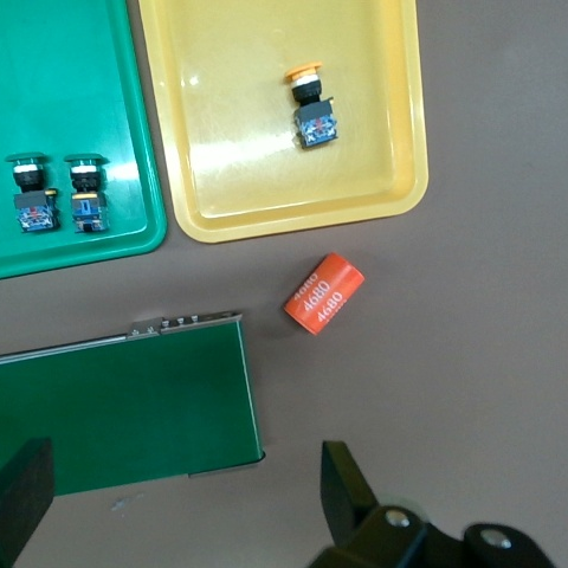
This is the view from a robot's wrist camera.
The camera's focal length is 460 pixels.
Q: Sideways adjustment for the yellow tray near 244,180 (millimeters)?
A: right 38
Q: In gripper-forward terms, how far away is the yellow tray near 244,180 from the tips (millimeters)? Leave out the unit.
A: 344
Q: Say whether I should move up or down, in my camera's view, to point at the yellow tray near 244,180.
A: up
